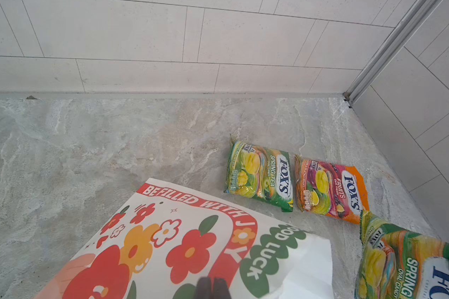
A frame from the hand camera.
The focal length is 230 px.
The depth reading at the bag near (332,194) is 0.480m.
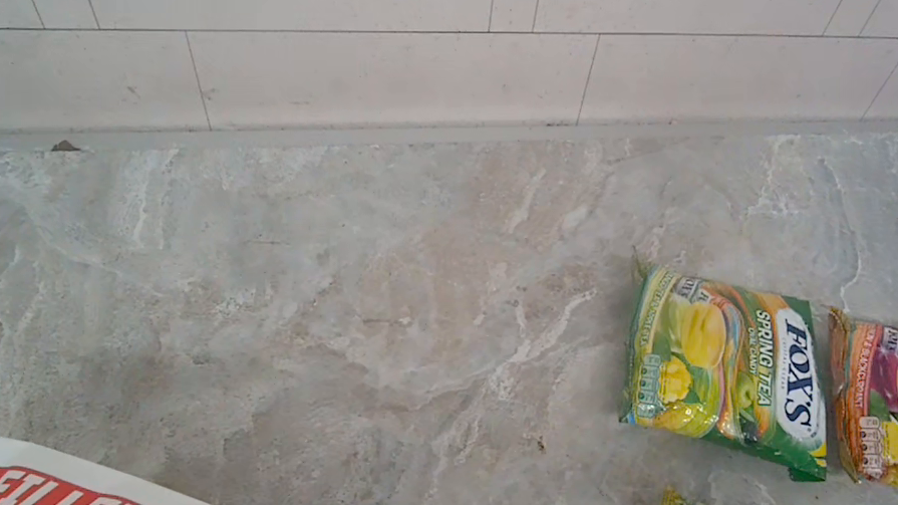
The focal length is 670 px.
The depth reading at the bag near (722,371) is 0.455m.
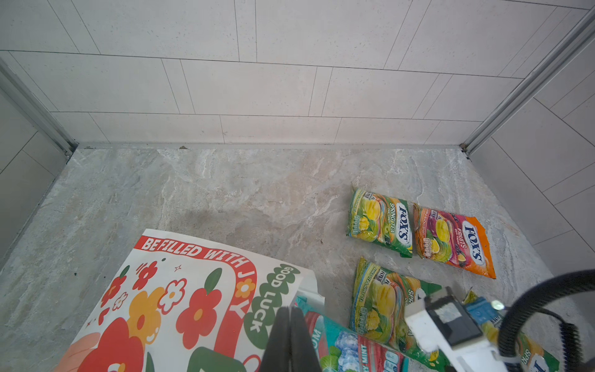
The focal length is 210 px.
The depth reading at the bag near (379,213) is 0.460m.
